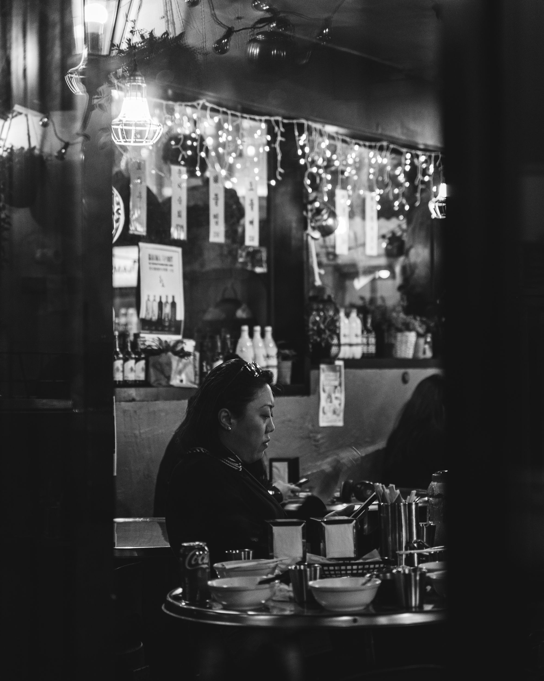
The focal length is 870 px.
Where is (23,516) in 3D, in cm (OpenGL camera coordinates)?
(-55, -39, -193)

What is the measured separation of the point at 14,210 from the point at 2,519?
2.29ft

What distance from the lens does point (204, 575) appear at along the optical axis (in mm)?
2238

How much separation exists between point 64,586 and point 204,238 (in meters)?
4.37

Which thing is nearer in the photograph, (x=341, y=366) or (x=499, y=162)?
(x=499, y=162)

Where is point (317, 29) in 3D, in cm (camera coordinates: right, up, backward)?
(29, 198, -553)

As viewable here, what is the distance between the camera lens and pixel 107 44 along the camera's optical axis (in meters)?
2.32

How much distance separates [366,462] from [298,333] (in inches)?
49.2

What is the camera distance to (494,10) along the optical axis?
2.95ft

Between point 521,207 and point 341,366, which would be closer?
point 521,207

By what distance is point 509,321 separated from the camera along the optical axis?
35.8 inches

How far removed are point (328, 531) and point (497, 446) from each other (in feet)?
5.33

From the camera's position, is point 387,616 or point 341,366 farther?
point 341,366

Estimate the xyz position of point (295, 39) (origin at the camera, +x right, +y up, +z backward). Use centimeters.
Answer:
(14, 181, -521)

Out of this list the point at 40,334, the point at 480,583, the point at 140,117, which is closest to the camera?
the point at 480,583

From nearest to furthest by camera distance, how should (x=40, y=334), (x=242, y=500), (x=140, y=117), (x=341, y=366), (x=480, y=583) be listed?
1. (x=480, y=583)
2. (x=40, y=334)
3. (x=242, y=500)
4. (x=140, y=117)
5. (x=341, y=366)

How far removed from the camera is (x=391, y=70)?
6.81m

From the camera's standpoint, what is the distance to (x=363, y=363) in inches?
262

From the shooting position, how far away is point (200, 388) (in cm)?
302

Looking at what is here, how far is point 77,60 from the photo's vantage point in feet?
6.62

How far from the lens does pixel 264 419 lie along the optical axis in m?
3.01

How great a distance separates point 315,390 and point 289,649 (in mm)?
4002

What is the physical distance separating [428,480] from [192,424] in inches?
139
